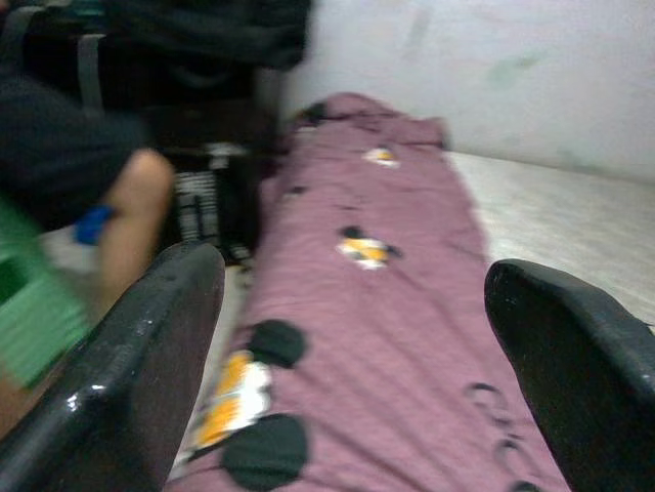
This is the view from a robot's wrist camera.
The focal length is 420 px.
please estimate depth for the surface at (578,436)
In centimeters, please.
Around 6.8 centimeters.
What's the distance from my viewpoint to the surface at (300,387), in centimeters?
50.7 centimeters.
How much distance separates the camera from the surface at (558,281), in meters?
It's roughly 0.080 meters from the lens.
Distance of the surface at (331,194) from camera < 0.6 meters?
No.
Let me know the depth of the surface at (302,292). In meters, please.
About 0.663 meters.
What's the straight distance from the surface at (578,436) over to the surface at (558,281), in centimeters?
Just about 2.7 centimeters.
